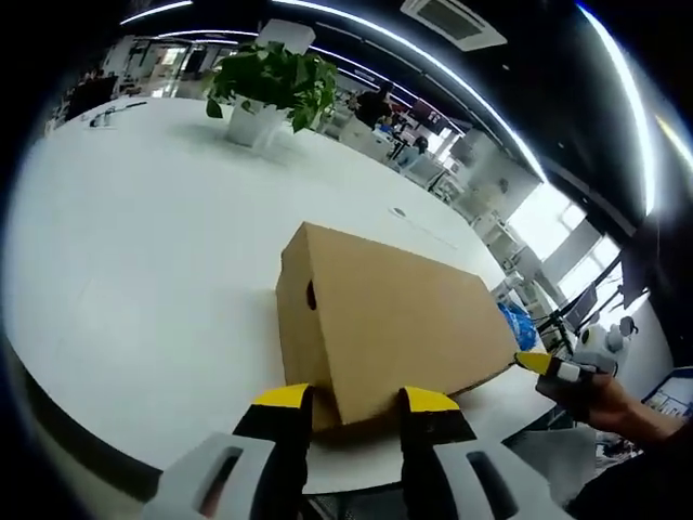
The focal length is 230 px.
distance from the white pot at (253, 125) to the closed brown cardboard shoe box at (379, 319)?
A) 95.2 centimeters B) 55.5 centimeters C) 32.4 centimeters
B
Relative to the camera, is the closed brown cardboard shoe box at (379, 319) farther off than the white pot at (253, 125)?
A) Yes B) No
B
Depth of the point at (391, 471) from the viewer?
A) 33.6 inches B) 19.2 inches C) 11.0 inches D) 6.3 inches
D
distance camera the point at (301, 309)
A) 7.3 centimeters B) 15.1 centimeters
B
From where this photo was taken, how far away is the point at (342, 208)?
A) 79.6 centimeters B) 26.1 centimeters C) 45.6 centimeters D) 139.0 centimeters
C
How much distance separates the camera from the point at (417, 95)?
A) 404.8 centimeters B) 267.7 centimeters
A
